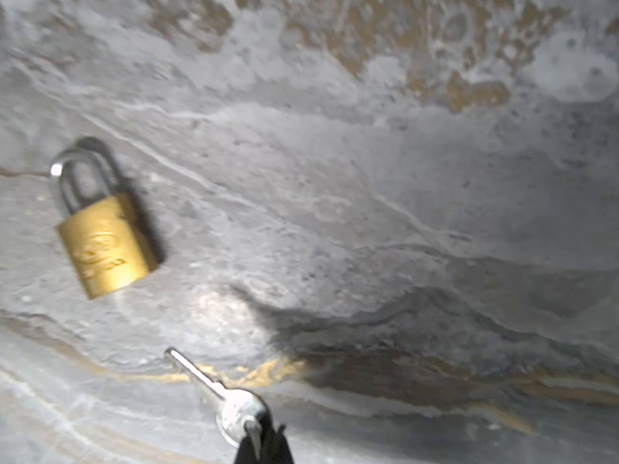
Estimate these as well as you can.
Would a ruler show the brass padlock at pixel (107, 246) as wider than 0.06 m? Return a boolean. Answer: false
How long is the brass padlock at pixel (107, 246), as best you can tell? A rough figure will do. Answer: 0.04 m
